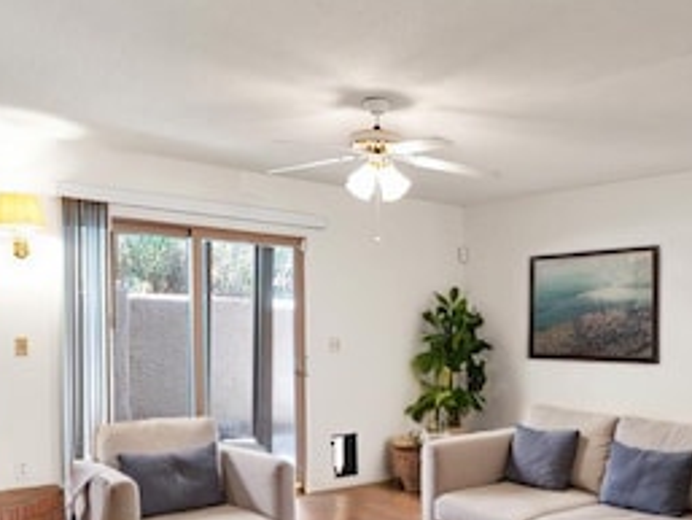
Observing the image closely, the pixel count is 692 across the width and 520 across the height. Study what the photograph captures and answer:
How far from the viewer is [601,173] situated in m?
5.71

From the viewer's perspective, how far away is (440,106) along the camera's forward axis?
157 inches

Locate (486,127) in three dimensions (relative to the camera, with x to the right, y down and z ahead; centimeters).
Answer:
(81, -74, 443)

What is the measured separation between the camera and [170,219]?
219 inches

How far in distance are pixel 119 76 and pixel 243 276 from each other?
104 inches

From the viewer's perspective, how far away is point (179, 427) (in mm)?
4206

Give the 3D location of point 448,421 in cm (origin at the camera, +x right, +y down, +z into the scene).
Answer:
(91, 143, 663)

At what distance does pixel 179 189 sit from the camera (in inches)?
217

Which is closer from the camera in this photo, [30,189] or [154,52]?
[154,52]

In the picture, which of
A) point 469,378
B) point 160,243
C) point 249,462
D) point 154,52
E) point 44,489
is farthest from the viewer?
point 469,378

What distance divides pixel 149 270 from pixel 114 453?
6.02 ft

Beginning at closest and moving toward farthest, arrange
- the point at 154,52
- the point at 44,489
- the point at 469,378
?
1. the point at 154,52
2. the point at 44,489
3. the point at 469,378

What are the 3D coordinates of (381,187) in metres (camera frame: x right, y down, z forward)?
(0.18, -0.35, 3.84)

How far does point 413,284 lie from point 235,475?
3.20 meters

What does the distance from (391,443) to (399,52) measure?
4.17 meters

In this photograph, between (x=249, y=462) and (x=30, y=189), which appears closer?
(x=249, y=462)

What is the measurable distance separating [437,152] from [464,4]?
238 centimetres

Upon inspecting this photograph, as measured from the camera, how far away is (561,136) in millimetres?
4594

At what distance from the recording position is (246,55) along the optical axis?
3320mm

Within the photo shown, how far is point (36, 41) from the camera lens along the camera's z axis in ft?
10.7

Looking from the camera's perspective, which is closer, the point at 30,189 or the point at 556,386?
the point at 30,189

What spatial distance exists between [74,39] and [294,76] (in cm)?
91

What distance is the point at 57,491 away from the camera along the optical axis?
477 centimetres
